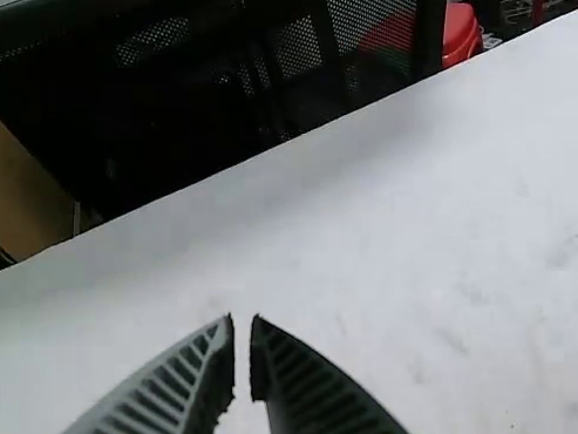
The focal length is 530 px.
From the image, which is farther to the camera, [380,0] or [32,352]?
[380,0]

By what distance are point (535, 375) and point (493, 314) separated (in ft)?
0.14

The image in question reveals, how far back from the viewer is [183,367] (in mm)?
107

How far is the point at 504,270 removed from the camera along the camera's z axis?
1.030 feet

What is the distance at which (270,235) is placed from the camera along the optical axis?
0.40m

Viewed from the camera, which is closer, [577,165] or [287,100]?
[577,165]

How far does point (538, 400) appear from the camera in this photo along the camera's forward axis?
0.25 metres

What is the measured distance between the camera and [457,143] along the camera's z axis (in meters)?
0.42

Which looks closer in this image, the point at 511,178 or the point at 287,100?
the point at 511,178

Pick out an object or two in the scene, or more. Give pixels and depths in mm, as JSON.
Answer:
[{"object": "red stool", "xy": [459, 36], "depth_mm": 1401}, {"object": "dark chair", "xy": [182, 81], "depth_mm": 503}]

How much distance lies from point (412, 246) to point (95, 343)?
0.23 metres

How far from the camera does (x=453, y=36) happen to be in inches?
55.13

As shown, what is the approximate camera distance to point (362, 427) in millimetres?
94

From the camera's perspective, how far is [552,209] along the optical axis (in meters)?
0.34

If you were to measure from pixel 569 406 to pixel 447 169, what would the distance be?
0.20 metres

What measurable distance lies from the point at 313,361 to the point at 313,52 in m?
0.46

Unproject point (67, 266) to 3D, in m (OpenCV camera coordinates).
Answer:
(-0.191, 0.043, 0.449)

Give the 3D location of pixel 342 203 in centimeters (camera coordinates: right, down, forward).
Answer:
(4.1, -1.0, 40.9)
